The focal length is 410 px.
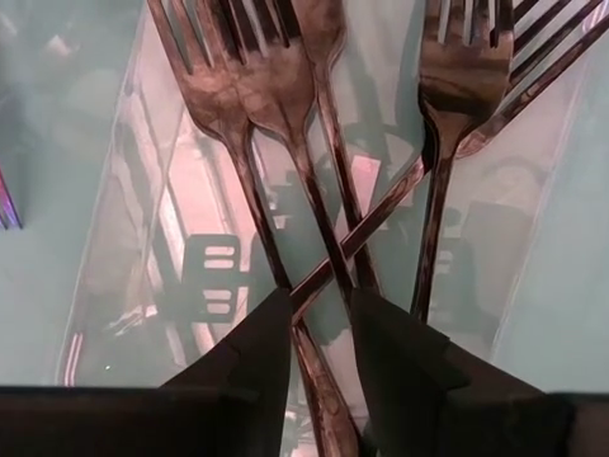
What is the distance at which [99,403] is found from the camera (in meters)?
0.034

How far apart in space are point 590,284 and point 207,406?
152 millimetres

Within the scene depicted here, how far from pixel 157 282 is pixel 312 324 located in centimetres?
5.7

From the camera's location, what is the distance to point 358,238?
5.41 inches

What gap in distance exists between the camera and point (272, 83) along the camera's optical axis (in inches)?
5.18

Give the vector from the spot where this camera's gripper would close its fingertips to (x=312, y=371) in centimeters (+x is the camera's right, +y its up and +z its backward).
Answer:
(-0.1, -2.9, -3.1)

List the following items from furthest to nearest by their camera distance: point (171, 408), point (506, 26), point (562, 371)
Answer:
1. point (562, 371)
2. point (506, 26)
3. point (171, 408)

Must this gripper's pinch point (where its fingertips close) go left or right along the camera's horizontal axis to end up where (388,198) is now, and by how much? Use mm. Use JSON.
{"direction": "right", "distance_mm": 24}

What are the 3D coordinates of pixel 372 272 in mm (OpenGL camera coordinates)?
(23, -15, -141)

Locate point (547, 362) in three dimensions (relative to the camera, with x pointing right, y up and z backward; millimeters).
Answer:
(84, -47, -146)

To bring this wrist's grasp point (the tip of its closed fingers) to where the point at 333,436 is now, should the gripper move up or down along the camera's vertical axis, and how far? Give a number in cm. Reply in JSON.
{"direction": "down", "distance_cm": 5.2}

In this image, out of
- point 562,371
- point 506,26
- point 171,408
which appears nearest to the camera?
point 171,408

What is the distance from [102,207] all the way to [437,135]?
117mm

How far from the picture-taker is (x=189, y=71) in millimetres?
134

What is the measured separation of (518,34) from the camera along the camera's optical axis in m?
0.137

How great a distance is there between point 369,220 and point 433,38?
0.191 feet

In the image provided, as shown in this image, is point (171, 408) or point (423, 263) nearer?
point (171, 408)

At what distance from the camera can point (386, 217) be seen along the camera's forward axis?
13.9cm

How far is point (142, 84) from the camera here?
140mm

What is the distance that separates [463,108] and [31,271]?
0.160 metres

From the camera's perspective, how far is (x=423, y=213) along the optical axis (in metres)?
0.142

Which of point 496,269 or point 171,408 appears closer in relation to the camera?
point 171,408

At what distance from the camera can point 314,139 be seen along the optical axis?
13.9cm

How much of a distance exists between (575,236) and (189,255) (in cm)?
13.2

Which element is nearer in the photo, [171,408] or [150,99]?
[171,408]

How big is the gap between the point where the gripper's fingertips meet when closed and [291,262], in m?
0.035

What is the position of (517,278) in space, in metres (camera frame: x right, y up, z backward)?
(0.072, -0.017, -0.144)
